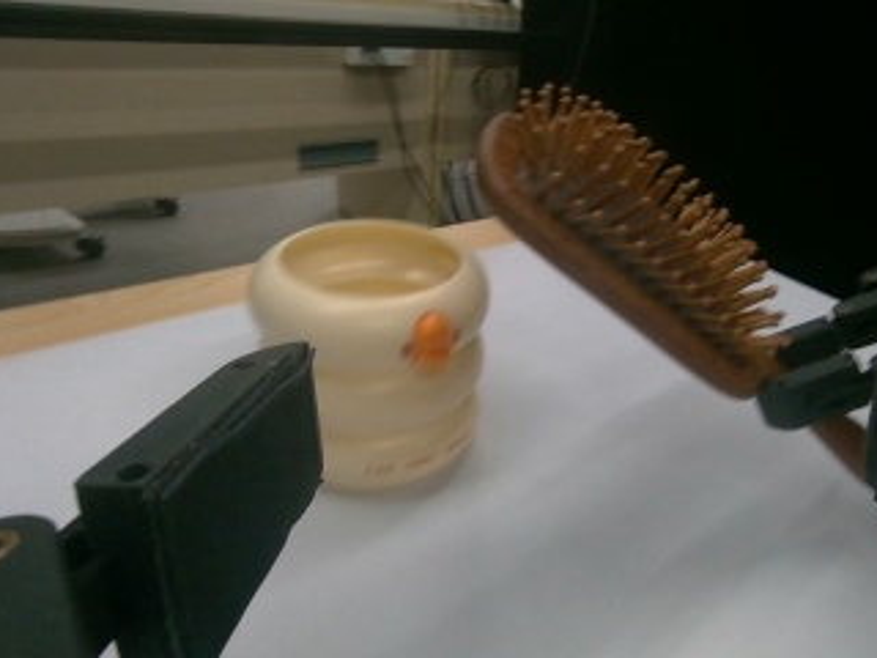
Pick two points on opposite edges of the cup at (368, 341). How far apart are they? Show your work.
Actual size ≈ 12.6 cm
Edge pixels: (368, 220), (368, 489)
Apparent size = 489 - 220 = 269 px
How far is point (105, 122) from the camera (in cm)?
115.4
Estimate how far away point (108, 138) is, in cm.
117.3
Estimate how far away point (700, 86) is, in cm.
139.7
